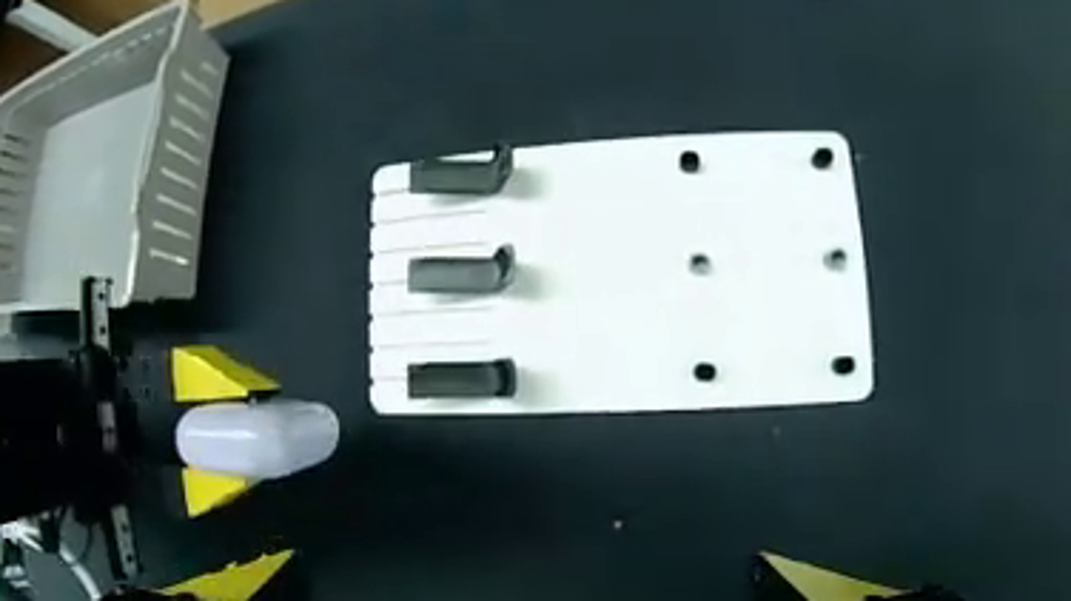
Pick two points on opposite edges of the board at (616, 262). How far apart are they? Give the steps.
Real span ≈ 15.9 cm
Edge pixels: (611, 140), (622, 410)
Apparent span = √((622 − 611)² + (410 − 140)²) = 270 px
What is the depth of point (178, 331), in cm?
42.1
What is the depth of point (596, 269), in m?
0.340
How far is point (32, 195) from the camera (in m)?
0.494
